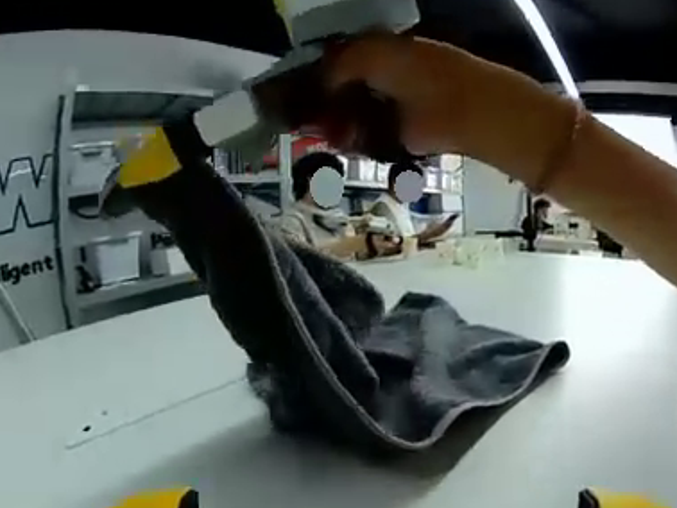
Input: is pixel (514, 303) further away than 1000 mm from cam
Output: no
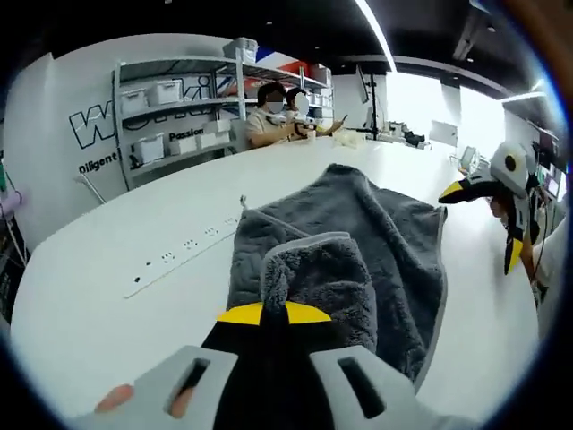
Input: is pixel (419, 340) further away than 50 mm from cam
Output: yes
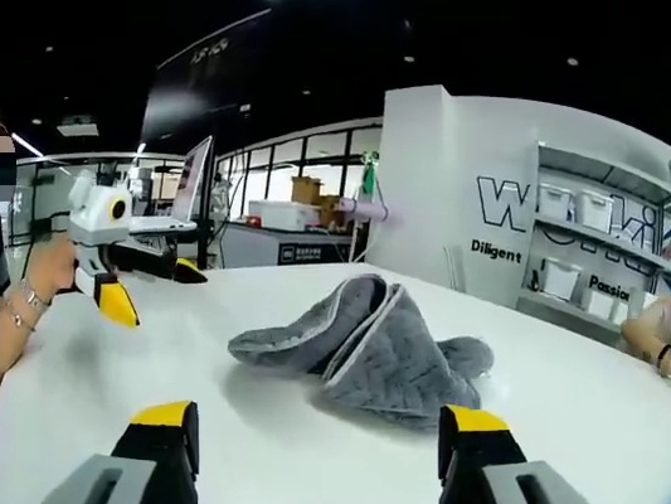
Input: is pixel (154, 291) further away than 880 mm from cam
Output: no
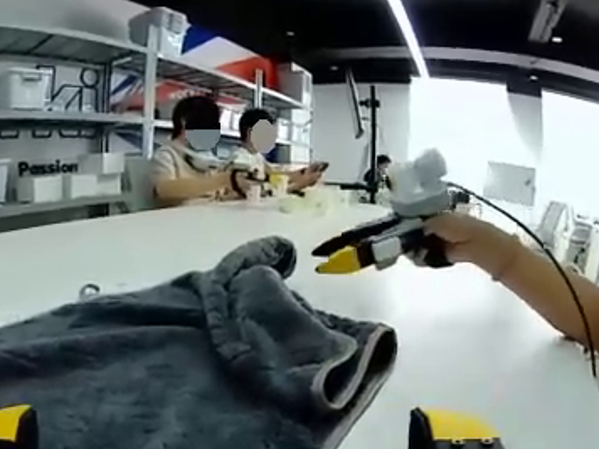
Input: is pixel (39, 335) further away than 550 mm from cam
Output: no
